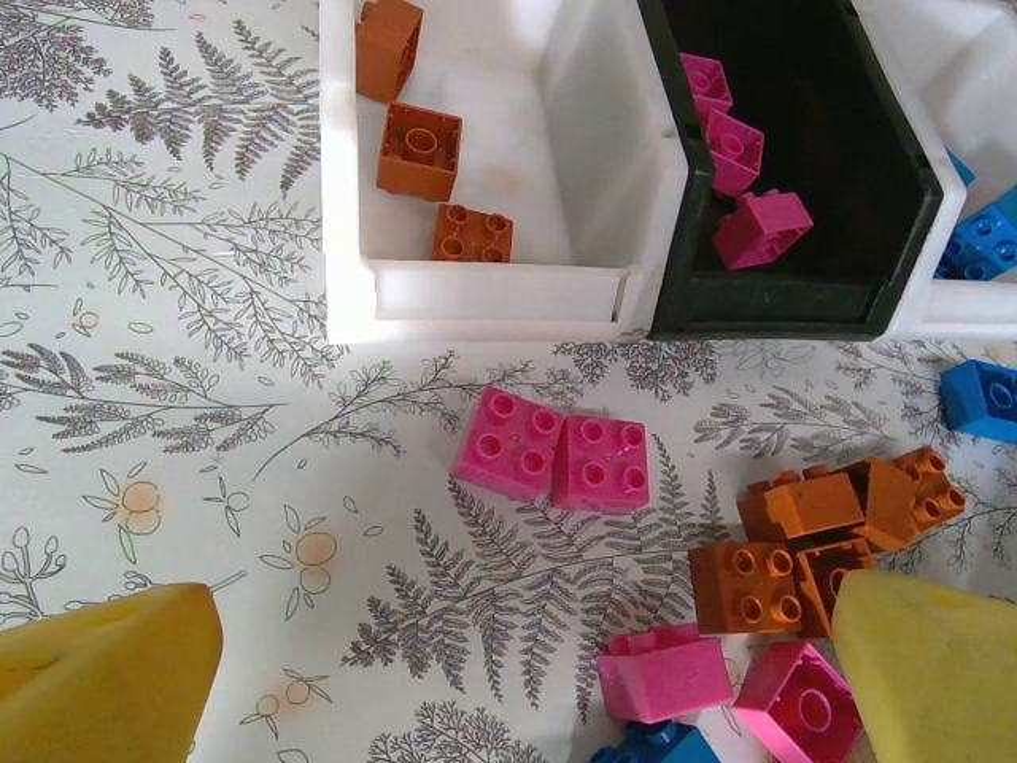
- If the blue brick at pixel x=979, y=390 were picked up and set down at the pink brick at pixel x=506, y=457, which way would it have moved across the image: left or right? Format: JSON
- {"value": "left"}
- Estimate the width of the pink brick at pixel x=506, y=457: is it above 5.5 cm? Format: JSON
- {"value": false}
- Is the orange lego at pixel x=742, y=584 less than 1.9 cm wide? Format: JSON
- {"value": false}
